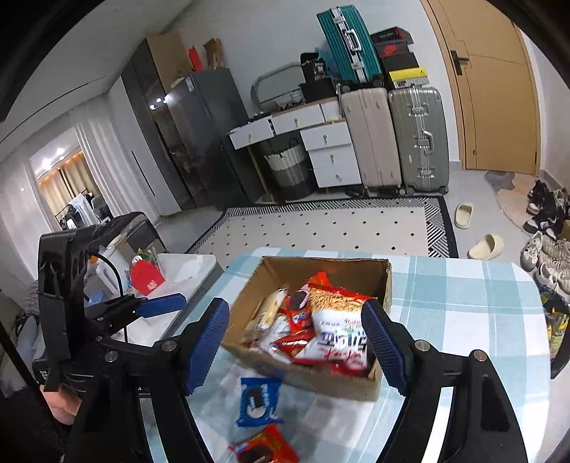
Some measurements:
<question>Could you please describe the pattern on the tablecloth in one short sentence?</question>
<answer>The tablecloth has a pattern of pale blue and white checks.</answer>
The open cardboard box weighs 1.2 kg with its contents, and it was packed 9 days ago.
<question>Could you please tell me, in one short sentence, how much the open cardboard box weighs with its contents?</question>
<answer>The box weighs 1.2 kg with its contents.</answer>
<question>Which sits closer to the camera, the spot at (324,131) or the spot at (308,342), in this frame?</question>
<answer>the spot at (308,342)</answer>
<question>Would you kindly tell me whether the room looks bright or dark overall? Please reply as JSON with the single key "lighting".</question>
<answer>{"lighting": "bright"}</answer>
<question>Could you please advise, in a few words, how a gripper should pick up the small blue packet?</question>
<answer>Gently, without crushing it</answer>
